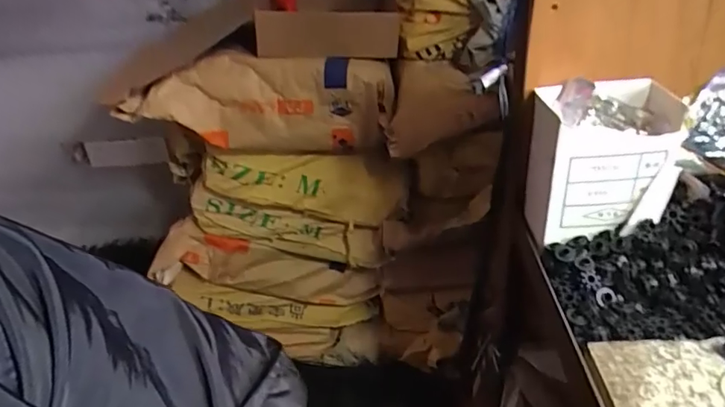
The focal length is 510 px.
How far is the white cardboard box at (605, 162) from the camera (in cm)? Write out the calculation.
Opposite edges: (596, 81), (596, 234)
True size ~ 15.5 cm
Size in pixels = 234 - 81 = 153 px
Distance from the camera = focal length * true size / size in pixels = 510 * 15.5 / 153 = 51.7 cm
